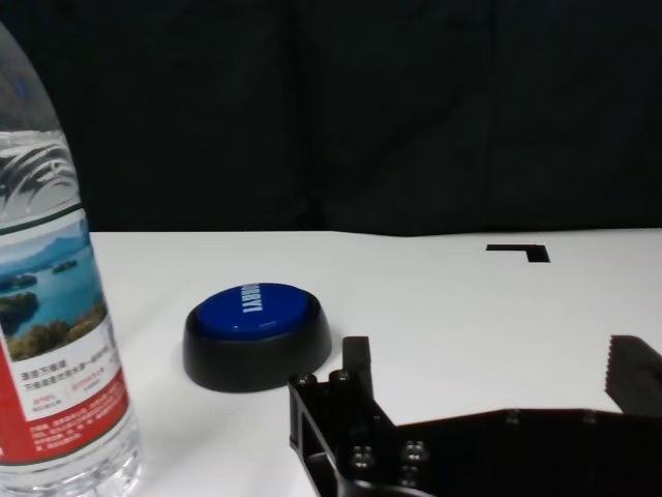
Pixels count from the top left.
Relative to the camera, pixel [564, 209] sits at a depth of 53.8 cm.
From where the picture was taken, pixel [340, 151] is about 56.8 cm away.
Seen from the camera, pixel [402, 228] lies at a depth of 56.8 cm.
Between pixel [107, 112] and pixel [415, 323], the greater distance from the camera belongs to pixel [107, 112].
